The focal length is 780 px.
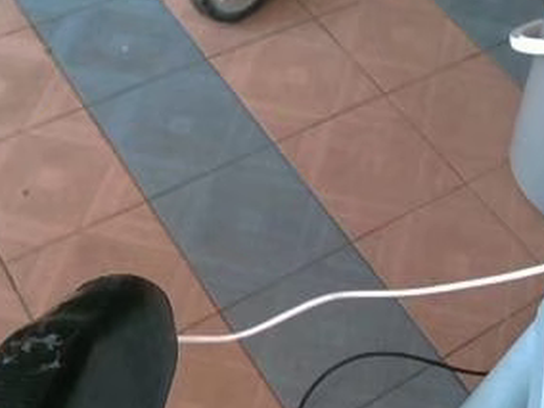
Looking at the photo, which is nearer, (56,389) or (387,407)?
(56,389)

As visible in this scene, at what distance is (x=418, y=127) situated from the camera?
110.9cm

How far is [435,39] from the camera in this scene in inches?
47.66

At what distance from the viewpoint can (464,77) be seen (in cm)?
116.5

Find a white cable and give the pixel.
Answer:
(382, 294)

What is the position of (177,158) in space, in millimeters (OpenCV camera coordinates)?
(-125, -60, 1083)

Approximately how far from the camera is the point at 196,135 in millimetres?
1105

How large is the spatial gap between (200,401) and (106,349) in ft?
2.743

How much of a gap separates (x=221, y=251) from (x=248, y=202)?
0.274ft

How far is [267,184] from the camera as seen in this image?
3.462ft

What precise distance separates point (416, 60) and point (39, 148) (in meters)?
0.555

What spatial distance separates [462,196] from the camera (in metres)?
1.040

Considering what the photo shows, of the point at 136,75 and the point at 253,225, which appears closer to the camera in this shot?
the point at 253,225

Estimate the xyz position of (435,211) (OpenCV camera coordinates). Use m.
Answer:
(0.219, 0.010, 1.026)

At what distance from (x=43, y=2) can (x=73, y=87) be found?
0.181m

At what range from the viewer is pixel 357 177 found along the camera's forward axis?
41.77 inches

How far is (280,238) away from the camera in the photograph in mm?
1007

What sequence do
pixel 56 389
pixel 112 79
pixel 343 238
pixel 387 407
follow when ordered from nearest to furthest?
1. pixel 56 389
2. pixel 387 407
3. pixel 343 238
4. pixel 112 79
